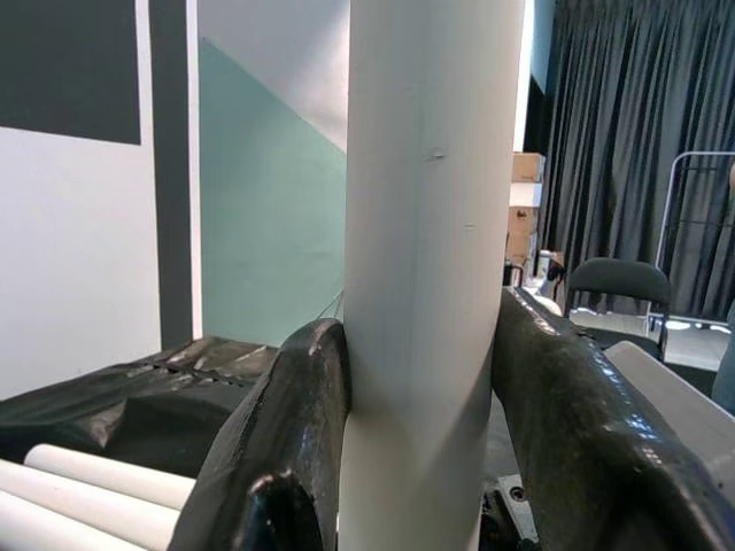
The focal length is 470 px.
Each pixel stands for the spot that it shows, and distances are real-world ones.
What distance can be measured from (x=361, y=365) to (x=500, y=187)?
41 mm

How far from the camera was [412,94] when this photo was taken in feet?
0.25

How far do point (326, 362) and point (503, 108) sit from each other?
5.3 centimetres

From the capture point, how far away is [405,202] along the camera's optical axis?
0.262ft

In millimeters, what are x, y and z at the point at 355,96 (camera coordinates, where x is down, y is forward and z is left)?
(-33, 85, 4)

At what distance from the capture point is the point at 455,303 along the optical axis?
81 millimetres

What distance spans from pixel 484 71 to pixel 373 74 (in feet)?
0.06

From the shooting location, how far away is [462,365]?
0.08 metres

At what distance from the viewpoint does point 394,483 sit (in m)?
0.09

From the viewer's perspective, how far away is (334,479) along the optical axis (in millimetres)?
73

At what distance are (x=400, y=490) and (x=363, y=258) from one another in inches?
1.74

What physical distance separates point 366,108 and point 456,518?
7.8 centimetres

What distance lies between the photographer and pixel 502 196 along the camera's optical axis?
8.2 centimetres

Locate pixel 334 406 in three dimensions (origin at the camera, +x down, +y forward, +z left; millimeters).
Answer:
(22, 79, 7)

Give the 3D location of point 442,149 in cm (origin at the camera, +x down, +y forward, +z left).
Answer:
(-2.1, 7.7, -1.1)

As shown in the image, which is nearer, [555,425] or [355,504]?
[555,425]

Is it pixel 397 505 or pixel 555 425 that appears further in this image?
pixel 397 505

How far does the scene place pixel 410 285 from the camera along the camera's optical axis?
0.267 feet

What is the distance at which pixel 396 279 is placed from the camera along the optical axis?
82mm

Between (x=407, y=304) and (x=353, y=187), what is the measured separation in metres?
0.03
